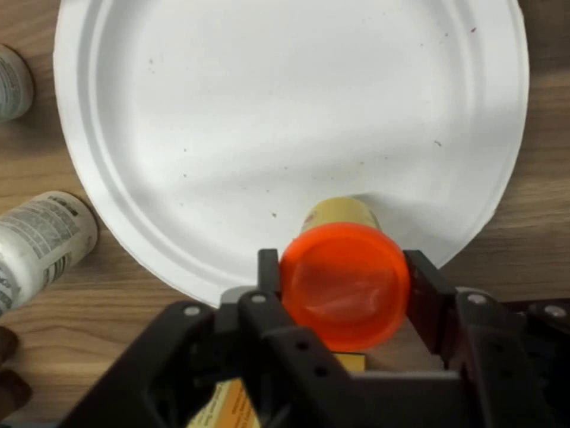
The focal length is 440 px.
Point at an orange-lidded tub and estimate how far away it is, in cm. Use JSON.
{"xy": [345, 285], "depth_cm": 15.3}
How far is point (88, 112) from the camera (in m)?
0.223
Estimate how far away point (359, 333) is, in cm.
15.5
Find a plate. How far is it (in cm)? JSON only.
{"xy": [266, 78], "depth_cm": 21.0}
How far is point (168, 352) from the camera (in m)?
0.100
